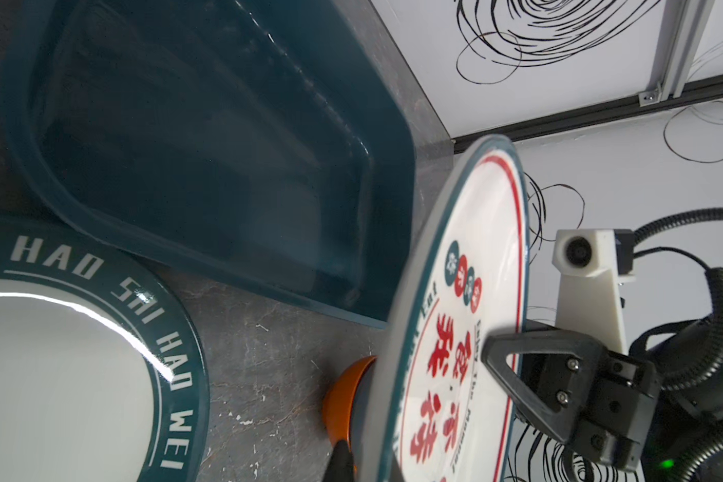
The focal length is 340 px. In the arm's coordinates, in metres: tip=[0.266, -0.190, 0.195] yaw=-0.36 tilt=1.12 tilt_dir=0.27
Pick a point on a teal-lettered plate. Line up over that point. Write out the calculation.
Teal-lettered plate: at (43, 384)
Going straight down, the gripper lands at: (80, 377)
Gap right in the picture ≈ -0.015 m
Gap up in the picture ≈ 0.000 m
Picture right, in the arm's axes = (cos(yaw), sin(yaw)) = (cos(-0.36), sin(-0.36)) = (0.936, -0.352)
Picture up, in the arm's axes = (-sin(yaw), cos(yaw)) = (0.352, 0.936)
Move = gap right × picture right + gap up × picture up = -0.015 × (0.936, -0.352) + 0.000 × (0.352, 0.936) = (-0.014, 0.005) m
Goal = tip + move = (0.266, -0.190) + (-0.014, 0.005) = (0.252, -0.185) m
Distance to move = √((-0.014)² + 0.005²) = 0.015 m
Lined up already (within 0.02 m)? 0.015 < 0.02, so yes
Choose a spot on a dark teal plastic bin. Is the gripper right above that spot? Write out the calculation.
Dark teal plastic bin: at (208, 129)
Going straight down, the gripper lands at: (80, 377)
Gap right in the picture ≈ 0.074 m
Gap up in the picture ≈ 0.157 m
Picture right, in the arm's axes = (cos(yaw), sin(yaw)) = (cos(-0.36), sin(-0.36)) = (0.936, -0.352)
Picture up, in the arm's axes = (-sin(yaw), cos(yaw)) = (0.352, 0.936)
Move = gap right × picture right + gap up × picture up = 0.074 × (0.936, -0.352) + 0.157 × (0.352, 0.936) = (0.125, 0.121) m
Goal = tip + move = (0.266, -0.190) + (0.125, 0.121) = (0.391, -0.069) m
Distance to move = √(0.125² + 0.121²) = 0.174 m
Lined up (within 0.02 m)? 0.174 ≥ 0.02, so no
